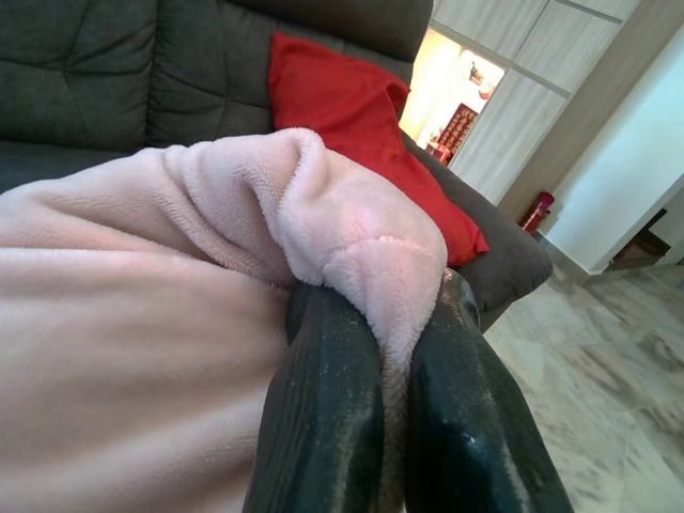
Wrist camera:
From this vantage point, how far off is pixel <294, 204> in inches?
3.3
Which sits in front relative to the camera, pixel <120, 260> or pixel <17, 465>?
pixel <17, 465>
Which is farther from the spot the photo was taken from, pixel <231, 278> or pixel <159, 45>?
pixel <159, 45>
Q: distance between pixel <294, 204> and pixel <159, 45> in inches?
35.2
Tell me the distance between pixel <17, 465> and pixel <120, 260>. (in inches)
1.6
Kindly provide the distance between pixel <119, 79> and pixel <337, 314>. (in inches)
35.5
